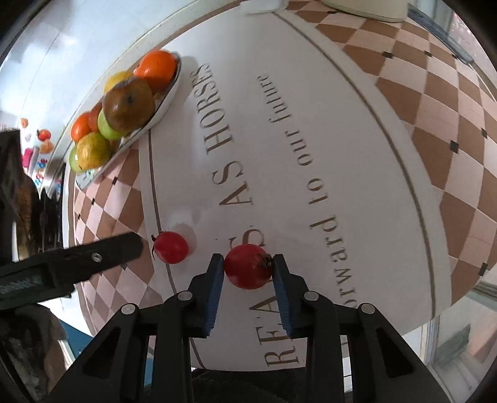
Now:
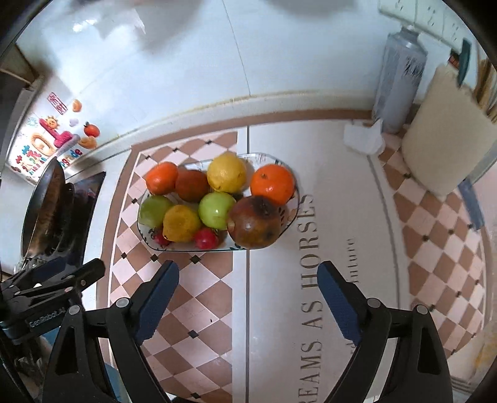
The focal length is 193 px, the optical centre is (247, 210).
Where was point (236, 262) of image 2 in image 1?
[142, 158]
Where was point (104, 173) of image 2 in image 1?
[65, 163]
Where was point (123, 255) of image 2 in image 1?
[78, 216]
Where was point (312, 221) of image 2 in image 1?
[209, 81]
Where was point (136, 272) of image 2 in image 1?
[85, 224]
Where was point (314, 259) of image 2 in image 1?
[217, 113]
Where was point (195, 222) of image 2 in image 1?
[97, 139]
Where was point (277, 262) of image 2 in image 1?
[176, 137]
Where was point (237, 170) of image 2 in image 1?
[122, 78]
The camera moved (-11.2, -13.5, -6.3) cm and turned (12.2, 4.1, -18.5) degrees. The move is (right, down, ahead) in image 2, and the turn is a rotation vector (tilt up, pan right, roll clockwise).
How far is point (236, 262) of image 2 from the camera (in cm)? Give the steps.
Same point in image 1: (142, 158)
Lens distortion: too large to triangulate
Estimated depth ≈ 27.6 cm
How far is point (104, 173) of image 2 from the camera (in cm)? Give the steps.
Same point in image 1: (65, 163)
Lens distortion: too large to triangulate
Estimated depth ≈ 44.7 cm
